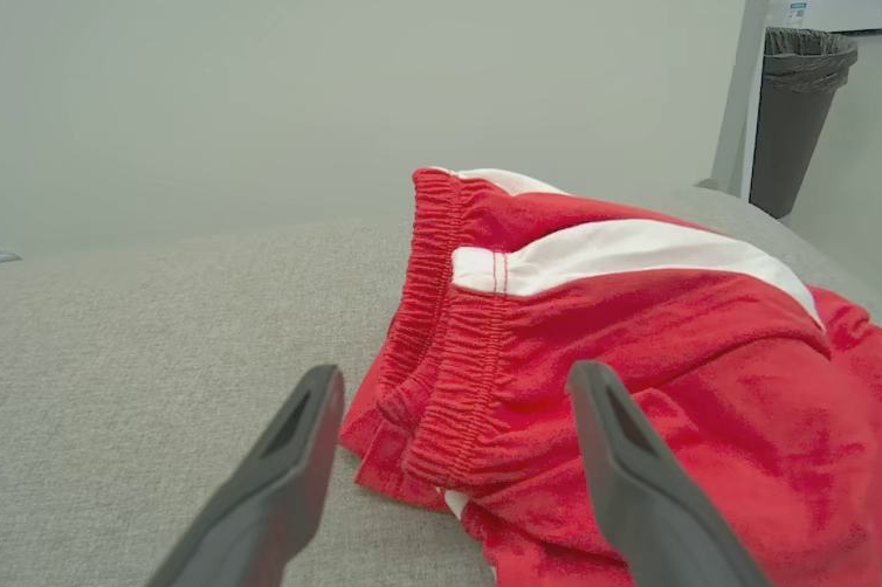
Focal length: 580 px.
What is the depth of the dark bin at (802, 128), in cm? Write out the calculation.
Physical span ~ 30.7 cm
Endpoints: (795, 197), (813, 31)
Span in pixels = sqrt((813 - 795)**2 + (197 - 31)**2) = 167 px
Depth = focal length * physical span / span in pixels = 580 * 30.7 / 167 = 106.6 cm
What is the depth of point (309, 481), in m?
0.087
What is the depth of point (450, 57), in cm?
61.4
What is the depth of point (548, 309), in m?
0.181
